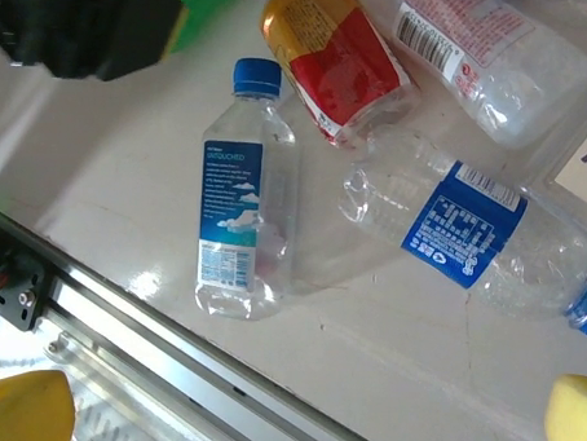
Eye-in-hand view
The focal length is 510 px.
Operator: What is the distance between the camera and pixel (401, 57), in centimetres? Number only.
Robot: 29.8
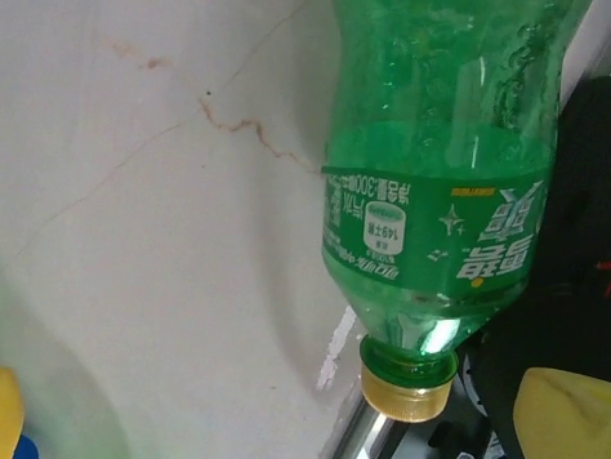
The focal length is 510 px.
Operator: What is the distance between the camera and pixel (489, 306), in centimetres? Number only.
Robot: 13.4
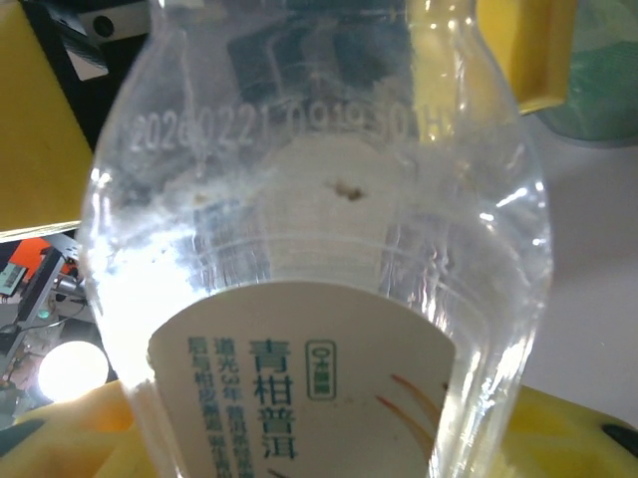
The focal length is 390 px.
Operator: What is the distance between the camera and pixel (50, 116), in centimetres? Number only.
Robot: 9.2
